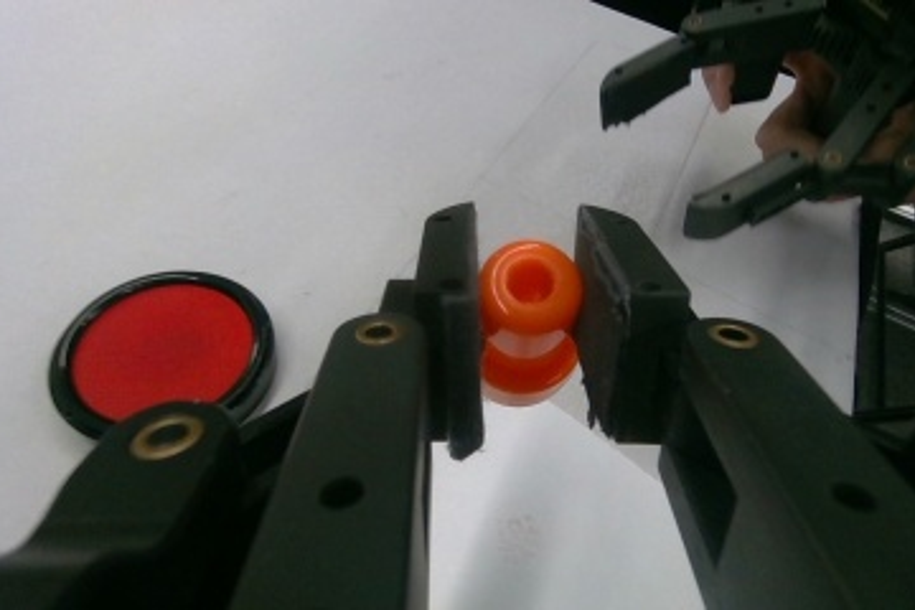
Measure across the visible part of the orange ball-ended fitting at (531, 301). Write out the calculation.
Physical span ≈ 3.2 cm
Endpoints: (531, 242), (531, 402)
Span in the image = 402 − 242 = 160 px
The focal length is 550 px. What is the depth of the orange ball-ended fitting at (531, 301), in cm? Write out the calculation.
Distance from the camera = focal length × physical span / span in the image = 550 × 3.2 / 160 = 11.0 cm
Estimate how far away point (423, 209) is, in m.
0.265
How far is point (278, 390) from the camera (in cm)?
19.8
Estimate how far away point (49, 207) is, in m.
0.227
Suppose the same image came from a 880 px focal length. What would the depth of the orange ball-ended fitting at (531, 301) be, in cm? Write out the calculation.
Distance from the camera = focal length × physical span / span in the image = 880 × 3.2 / 160 = 17.6 cm
